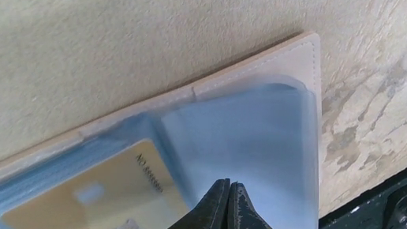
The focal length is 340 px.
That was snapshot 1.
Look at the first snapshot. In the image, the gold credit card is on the left.
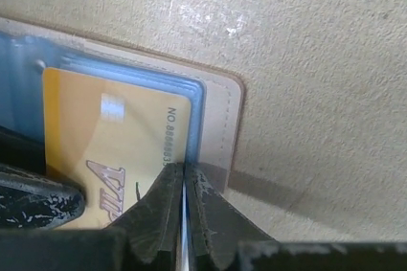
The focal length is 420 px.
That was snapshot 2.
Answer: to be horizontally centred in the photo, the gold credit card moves right.
